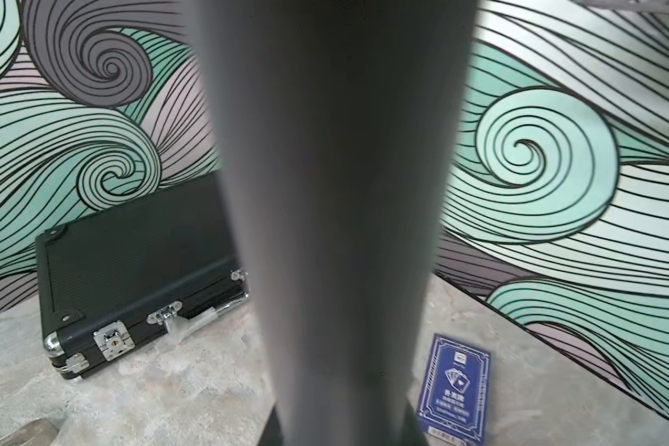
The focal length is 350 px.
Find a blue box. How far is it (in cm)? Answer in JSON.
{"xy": [454, 385], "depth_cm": 35.7}
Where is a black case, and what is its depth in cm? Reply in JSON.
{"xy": [147, 254], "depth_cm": 43.7}
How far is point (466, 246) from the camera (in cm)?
46.7
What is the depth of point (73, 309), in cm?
37.0
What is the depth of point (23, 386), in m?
0.375
